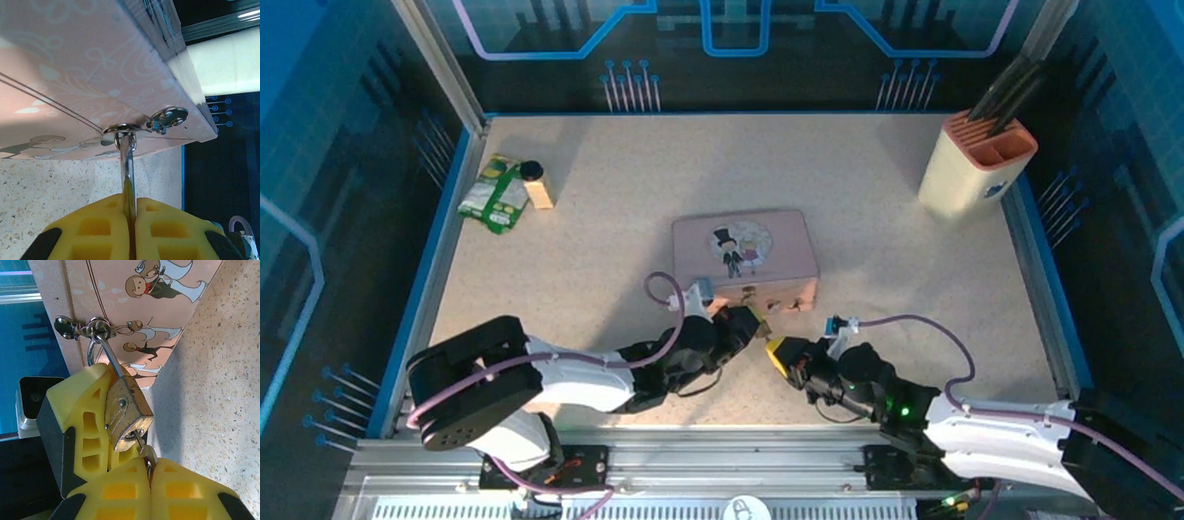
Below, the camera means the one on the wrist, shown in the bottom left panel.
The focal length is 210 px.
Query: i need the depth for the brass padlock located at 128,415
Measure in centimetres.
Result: 9.7
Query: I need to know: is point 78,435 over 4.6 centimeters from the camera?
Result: yep
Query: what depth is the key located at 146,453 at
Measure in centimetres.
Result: 9.3
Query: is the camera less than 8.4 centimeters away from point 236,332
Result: nope
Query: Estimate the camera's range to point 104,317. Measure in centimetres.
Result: 12.3
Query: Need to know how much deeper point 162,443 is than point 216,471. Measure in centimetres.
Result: 17.6
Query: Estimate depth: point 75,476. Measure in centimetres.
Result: 11.0
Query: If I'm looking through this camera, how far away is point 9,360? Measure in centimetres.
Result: 76.5
